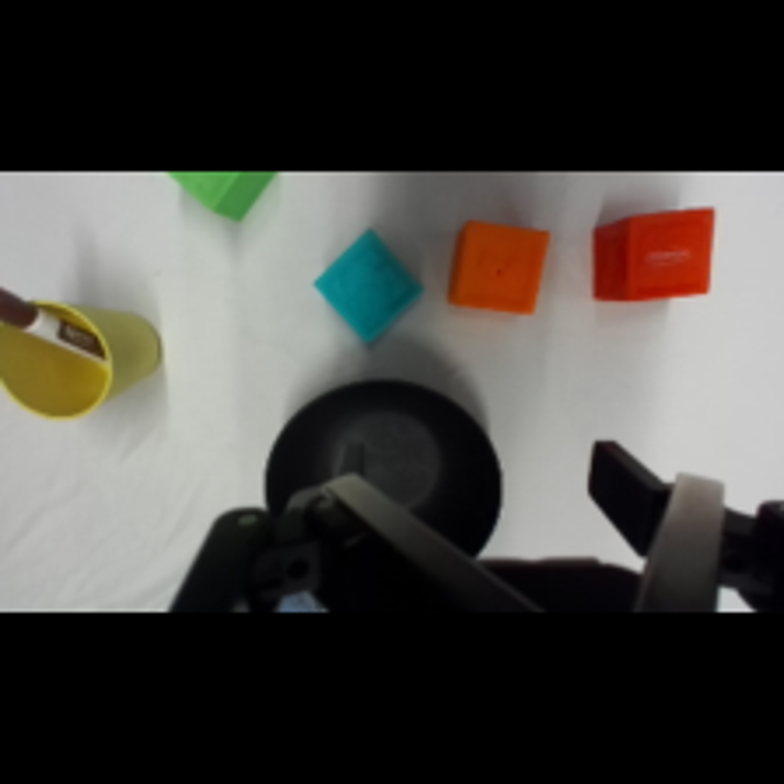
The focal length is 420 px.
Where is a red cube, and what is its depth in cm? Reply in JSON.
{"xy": [666, 253], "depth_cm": 28.0}
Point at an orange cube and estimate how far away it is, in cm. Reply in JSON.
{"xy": [495, 267], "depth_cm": 28.6}
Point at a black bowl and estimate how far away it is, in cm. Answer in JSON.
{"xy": [418, 446], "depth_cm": 35.9}
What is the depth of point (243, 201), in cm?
30.7
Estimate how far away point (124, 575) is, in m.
0.390
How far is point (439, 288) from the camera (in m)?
0.335
